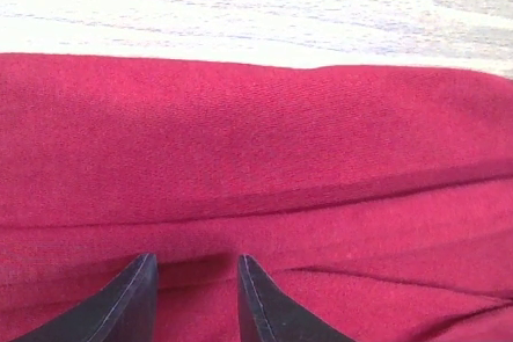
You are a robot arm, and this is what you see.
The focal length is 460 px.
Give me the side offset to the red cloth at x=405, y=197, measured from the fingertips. Looks like 87 mm right.
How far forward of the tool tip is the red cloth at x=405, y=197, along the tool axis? 44 mm ahead.
